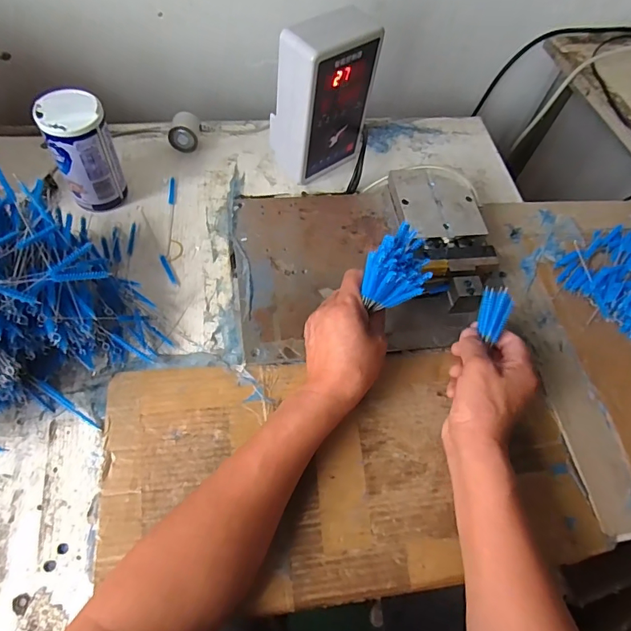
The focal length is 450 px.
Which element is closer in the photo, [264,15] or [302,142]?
[302,142]

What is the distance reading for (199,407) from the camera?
0.438 meters

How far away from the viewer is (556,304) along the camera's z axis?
546 mm

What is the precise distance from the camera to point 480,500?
362 millimetres

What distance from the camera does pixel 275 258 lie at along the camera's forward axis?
1.734ft

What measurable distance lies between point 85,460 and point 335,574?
0.245 meters

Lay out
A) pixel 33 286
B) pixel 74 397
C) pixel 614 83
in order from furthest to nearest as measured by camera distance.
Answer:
pixel 614 83
pixel 74 397
pixel 33 286

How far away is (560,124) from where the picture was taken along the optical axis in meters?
1.099

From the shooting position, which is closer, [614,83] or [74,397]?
[74,397]

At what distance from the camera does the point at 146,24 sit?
1.938 feet

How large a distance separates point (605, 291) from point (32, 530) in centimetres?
63.6

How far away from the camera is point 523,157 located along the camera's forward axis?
3.130 ft

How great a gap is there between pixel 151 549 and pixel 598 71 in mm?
928

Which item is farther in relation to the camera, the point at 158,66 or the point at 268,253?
the point at 158,66

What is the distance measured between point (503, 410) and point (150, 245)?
1.374 feet

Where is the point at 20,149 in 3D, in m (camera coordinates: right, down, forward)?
(-0.408, -0.230, 0.611)

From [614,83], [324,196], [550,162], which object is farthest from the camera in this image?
[550,162]

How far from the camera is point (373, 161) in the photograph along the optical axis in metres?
0.645

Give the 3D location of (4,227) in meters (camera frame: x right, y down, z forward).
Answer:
(-0.280, -0.079, 0.398)

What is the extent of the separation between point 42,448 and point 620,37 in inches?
43.36

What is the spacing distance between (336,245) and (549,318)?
262mm

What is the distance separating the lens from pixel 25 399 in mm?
422

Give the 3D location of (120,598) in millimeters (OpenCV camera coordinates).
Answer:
(-133, 192, 304)
